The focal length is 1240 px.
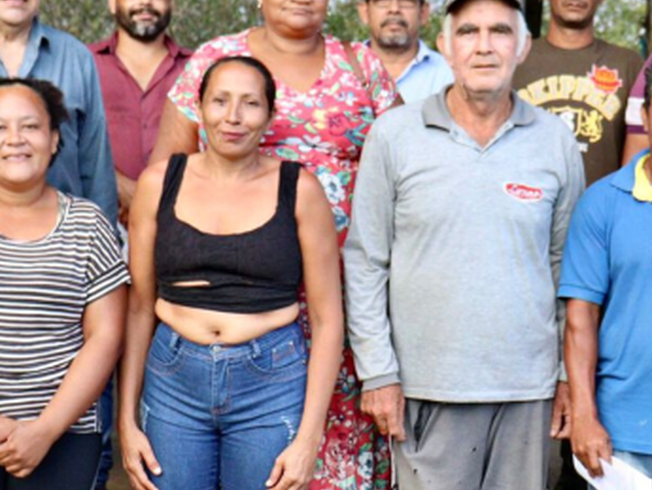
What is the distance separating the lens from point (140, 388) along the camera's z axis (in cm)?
331

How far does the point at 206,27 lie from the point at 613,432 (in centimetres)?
1472

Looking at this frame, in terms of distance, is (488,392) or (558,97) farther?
(558,97)

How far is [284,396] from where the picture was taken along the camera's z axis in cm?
318

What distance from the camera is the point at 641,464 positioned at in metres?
3.17

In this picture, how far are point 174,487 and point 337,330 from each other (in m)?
0.58

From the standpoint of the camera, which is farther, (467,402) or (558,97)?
(558,97)

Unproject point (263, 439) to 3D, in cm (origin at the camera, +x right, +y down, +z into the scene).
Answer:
(-16, 49, 316)

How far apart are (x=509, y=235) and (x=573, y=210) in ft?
0.74

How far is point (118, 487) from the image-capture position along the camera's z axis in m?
5.42

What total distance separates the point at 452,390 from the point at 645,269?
0.58 m

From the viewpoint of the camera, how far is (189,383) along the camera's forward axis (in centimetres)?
314

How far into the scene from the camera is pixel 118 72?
536 centimetres

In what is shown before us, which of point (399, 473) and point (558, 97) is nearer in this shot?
point (399, 473)

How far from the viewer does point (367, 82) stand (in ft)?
11.4

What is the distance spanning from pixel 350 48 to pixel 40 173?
3.15 ft

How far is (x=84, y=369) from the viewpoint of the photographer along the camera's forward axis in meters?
3.15

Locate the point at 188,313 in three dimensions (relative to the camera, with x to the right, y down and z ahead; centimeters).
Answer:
(-35, 17, 316)

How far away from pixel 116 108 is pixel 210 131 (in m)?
2.27

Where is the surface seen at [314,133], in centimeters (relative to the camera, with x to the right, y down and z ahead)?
(-3, -31, 342)

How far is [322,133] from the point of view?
343cm
